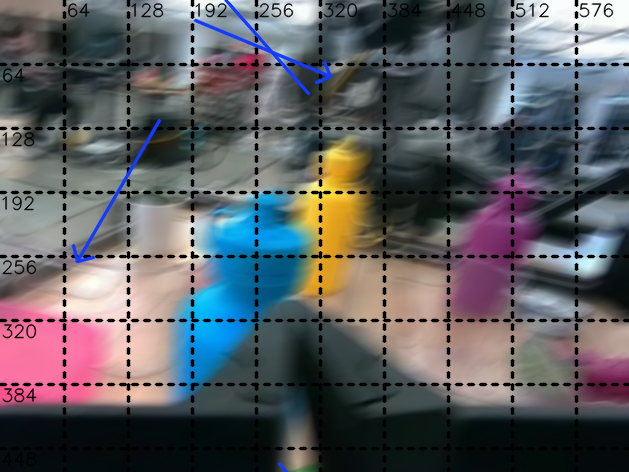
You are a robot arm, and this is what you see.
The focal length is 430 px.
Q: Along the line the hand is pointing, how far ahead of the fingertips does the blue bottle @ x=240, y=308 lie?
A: approximately 3.0 in
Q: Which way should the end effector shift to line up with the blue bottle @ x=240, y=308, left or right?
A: left
